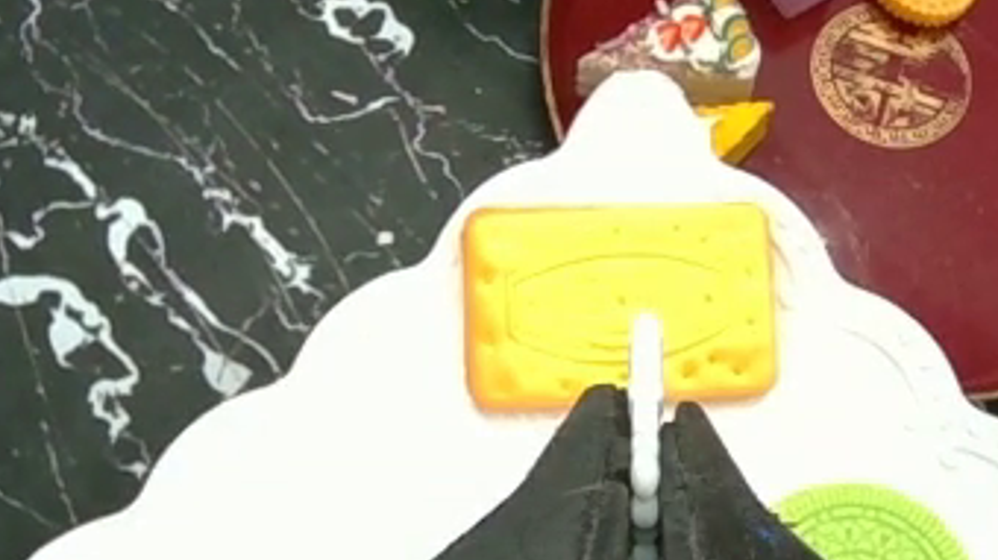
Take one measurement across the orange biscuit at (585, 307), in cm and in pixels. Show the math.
Actual size: about 5.5 cm
Edges: (464, 310), (772, 303)
Size in pixels = sqrt((772 - 464)^2 + (310 - 303)^2) = 308 px
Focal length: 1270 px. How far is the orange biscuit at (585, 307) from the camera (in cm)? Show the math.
Distance from the camera = focal length * actual size / size in pixels = 1270 * 5.5 / 308 = 22.7 cm
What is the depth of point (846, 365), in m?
0.235
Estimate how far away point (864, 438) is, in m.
0.231
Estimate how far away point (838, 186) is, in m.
0.530
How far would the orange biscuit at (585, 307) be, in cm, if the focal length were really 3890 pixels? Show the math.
Distance from the camera = focal length * actual size / size in pixels = 3890 * 5.5 / 308 = 69.5 cm
